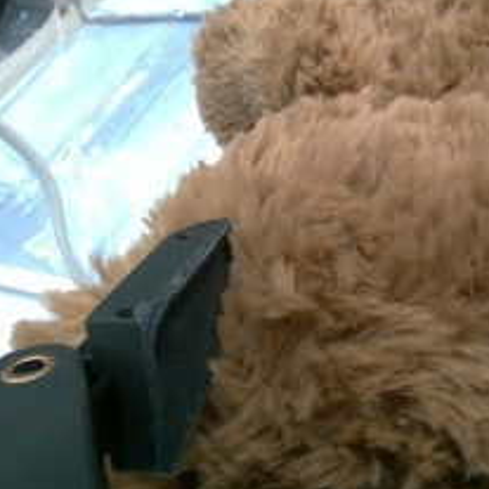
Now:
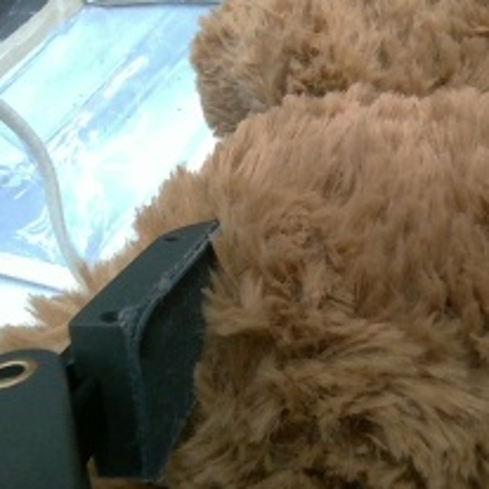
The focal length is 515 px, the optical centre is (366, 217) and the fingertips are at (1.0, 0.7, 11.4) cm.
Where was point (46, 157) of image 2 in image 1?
[48, 174]
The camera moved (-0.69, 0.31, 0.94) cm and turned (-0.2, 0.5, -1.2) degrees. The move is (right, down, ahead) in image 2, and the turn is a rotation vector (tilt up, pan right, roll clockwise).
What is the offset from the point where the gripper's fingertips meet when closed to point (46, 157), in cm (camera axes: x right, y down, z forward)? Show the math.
Match in image 1: (48, 174)
Lens distortion: small
Corrected for the turn = (48, 174) rotated by (0.2, -0.5, 1.2) degrees = (43, 165)
Parallax in y = 165 - 157 = 8 px, too small to triangulate
Depth by eye ≈ 20.8 cm
Right of the camera ≈ -13.1 cm
Down from the camera ≈ -2.5 cm
Offset = (right, down, depth) - fingertips = (-13.1, -2.5, 20.8) - (1.0, 0.7, 11.4) = (-14.1, -3.2, 9.4) cm
Between the fingers? no
